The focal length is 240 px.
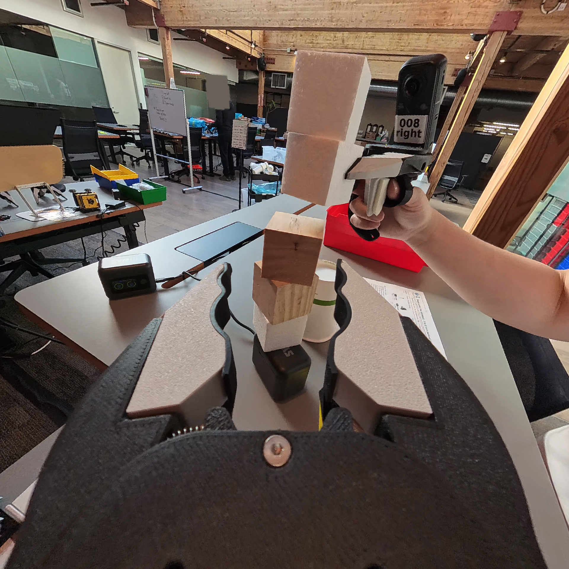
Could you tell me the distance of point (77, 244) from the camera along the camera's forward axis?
245.4 cm

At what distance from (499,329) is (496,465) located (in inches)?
33.05

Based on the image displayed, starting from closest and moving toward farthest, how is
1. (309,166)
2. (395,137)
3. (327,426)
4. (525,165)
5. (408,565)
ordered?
(408,565) < (327,426) < (309,166) < (395,137) < (525,165)

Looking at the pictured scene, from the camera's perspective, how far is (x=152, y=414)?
61 millimetres

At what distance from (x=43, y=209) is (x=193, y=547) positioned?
2044 millimetres

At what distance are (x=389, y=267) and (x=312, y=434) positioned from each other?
2.129ft

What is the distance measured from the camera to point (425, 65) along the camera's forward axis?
0.791 feet

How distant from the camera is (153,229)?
2.943 meters

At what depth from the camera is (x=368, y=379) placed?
0.068 metres

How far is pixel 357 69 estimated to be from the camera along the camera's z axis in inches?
6.26

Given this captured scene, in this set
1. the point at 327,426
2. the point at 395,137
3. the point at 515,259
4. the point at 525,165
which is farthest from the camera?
the point at 525,165

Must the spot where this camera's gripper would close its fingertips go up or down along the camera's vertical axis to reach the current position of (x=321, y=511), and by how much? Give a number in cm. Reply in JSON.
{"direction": "down", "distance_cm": 5.5}

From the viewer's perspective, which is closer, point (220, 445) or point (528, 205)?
point (220, 445)

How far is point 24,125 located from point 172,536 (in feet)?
5.913

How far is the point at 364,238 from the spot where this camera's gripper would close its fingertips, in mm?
214

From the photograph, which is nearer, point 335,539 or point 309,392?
point 335,539

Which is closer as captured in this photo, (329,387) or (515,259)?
(329,387)

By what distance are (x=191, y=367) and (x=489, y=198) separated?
1.479 m

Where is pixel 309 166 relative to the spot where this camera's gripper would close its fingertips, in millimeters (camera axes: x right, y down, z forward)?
(21, -82, 42)

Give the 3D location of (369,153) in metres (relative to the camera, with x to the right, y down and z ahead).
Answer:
(0.101, -0.155, 0.284)

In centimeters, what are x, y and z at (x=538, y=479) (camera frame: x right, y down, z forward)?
(27.6, 21.2, 25.9)

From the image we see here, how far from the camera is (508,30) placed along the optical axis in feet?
12.275

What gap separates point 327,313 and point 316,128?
0.244m

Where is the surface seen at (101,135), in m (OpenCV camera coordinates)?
(-2.576, -2.093, 3.355)

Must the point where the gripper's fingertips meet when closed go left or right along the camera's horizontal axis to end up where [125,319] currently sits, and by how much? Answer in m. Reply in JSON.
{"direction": "left", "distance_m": 0.246}

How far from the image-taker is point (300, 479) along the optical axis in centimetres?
4.6

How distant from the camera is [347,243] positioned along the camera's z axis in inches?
25.91
